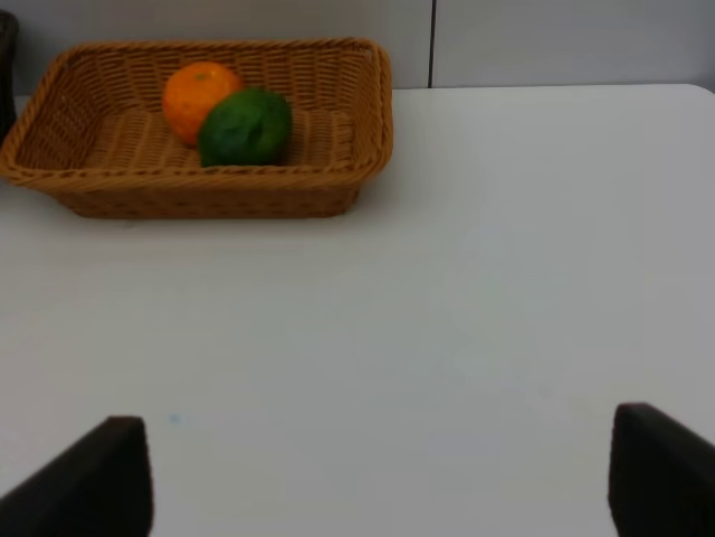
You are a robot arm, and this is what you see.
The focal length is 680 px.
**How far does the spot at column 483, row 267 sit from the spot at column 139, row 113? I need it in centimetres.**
36.5 centimetres

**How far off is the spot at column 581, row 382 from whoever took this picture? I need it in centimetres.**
43.9 centimetres

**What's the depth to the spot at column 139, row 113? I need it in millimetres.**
652 millimetres

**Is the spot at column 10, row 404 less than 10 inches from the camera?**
no

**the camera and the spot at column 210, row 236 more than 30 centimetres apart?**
yes

